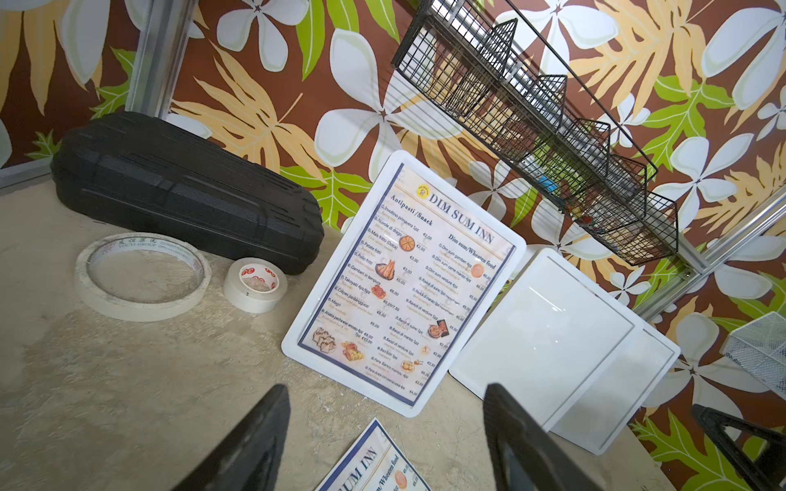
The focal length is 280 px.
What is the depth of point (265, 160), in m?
0.51
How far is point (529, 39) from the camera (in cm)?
45.7
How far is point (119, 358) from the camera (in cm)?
19.8
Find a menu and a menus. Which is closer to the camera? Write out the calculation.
Menu: pixel (427, 258), depth ≈ 27.4 cm
Menus: pixel (372, 467), depth ≈ 24.3 cm
Compare the depths: 24.3 < 27.4
Answer: menus
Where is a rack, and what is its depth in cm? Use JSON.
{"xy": [457, 58], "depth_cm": 45.9}
